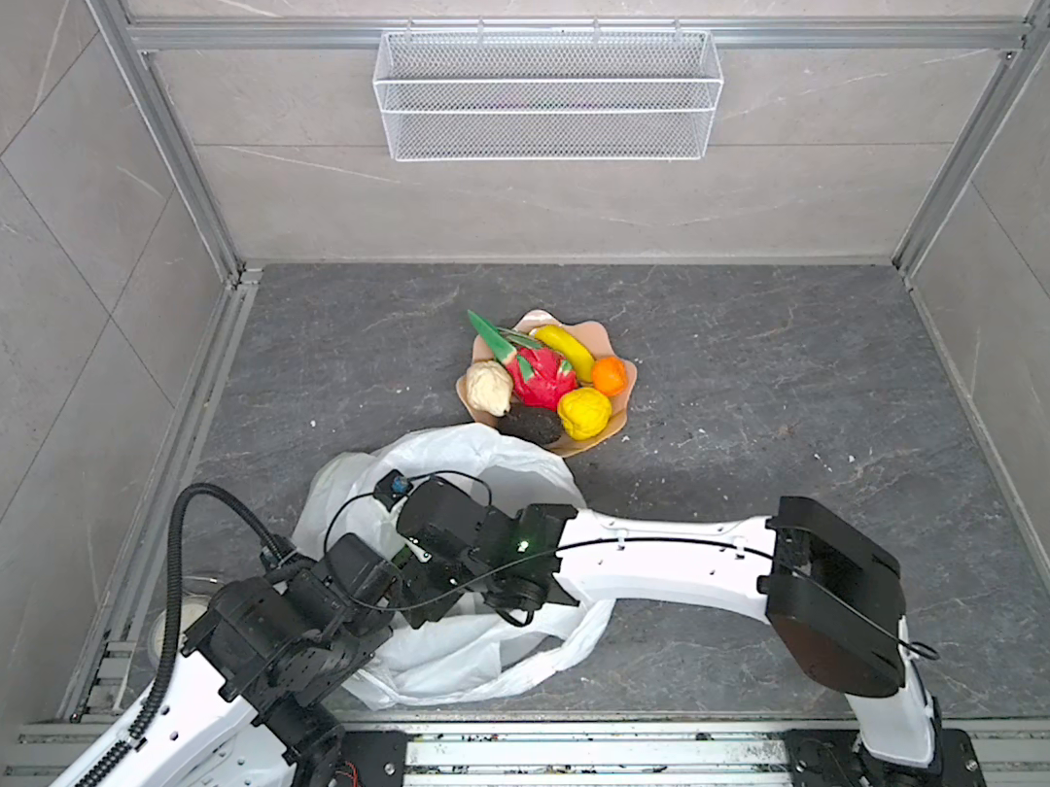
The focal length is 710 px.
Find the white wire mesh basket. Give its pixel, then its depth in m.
(638, 103), 0.897 m
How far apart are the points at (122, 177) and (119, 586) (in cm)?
54.6
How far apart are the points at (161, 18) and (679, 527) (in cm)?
89.8
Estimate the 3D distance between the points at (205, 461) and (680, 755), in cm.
71.7
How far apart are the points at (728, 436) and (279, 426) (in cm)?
64.8
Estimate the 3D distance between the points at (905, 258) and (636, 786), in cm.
95.1
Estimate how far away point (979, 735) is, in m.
0.785
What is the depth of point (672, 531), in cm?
54.7
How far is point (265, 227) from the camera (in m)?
1.202
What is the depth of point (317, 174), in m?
1.123
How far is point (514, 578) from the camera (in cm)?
60.3
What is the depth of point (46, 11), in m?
0.814
